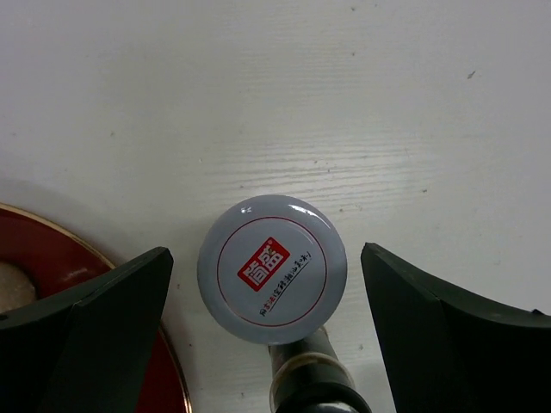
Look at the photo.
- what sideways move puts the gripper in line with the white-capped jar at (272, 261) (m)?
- Measured sideways from the fingers, the position of the white-capped jar at (272, 261) is 0.003 metres to the right.
